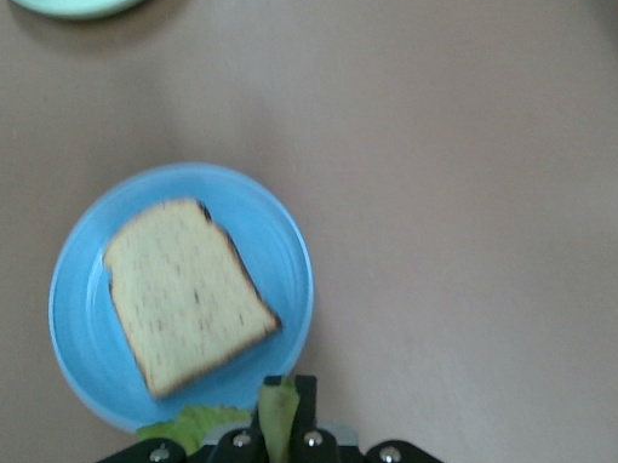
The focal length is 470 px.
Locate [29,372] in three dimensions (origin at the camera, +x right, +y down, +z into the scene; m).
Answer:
(-0.215, 0.109, 0.363)

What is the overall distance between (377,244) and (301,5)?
23.6 centimetres

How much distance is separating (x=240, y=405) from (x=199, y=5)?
1.172ft

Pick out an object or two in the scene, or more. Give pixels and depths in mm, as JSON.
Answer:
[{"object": "green lettuce leaf", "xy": [278, 409], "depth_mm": 133}, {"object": "slice", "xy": [188, 295], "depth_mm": 346}, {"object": "blue plate", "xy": [84, 320], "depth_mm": 352}]

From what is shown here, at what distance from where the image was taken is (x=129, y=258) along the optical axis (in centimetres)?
35.6

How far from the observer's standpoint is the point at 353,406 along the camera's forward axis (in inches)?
13.32

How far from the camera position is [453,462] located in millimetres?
324

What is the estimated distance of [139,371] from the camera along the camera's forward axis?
0.340 metres

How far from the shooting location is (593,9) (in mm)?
409

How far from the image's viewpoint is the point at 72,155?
41.1 cm

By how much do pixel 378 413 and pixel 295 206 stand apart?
6.70 inches

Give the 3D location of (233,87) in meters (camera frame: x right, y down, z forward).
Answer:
(-0.067, -0.127, 0.416)

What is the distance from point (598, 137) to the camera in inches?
14.88

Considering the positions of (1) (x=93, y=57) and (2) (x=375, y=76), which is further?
(1) (x=93, y=57)

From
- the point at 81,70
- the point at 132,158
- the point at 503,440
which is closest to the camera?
the point at 503,440

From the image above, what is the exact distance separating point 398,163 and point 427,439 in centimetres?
21.3

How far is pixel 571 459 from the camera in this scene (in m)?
0.318

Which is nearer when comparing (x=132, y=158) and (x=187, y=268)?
(x=187, y=268)
